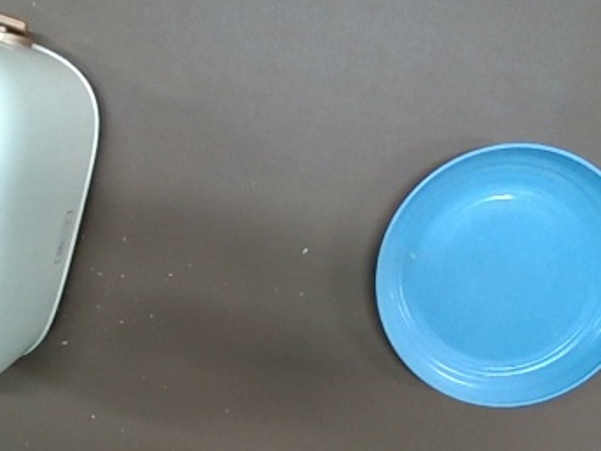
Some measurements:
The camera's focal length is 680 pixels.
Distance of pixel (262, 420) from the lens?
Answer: 537 millimeters
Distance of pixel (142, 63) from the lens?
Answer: 491 millimeters
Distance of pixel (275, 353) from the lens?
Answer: 528 millimeters
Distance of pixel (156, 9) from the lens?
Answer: 485 millimeters
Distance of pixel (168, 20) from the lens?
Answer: 487 millimeters
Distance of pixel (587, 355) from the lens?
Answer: 515 millimeters
